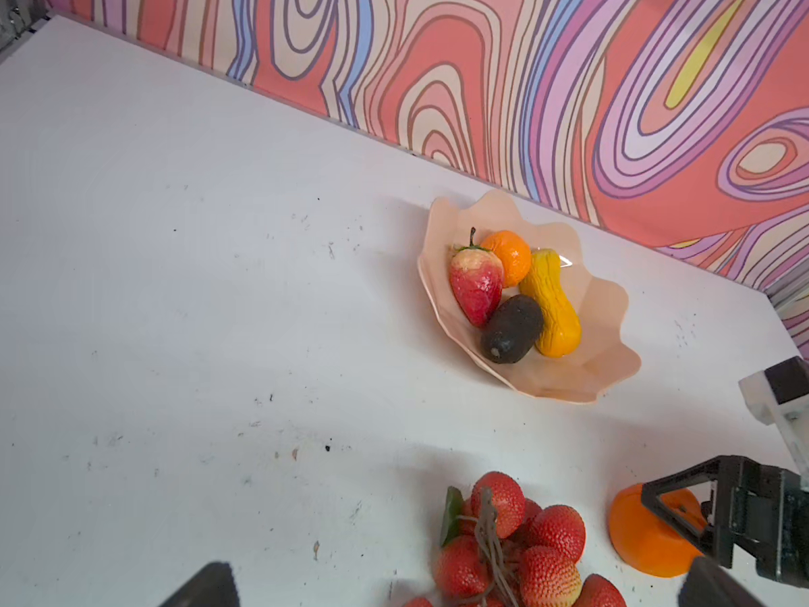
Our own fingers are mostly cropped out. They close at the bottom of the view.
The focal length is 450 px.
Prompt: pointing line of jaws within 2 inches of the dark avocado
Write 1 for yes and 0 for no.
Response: 0

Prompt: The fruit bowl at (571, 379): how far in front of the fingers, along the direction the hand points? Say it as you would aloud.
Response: thirteen inches

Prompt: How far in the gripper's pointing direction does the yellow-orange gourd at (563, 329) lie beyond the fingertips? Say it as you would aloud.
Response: fourteen inches

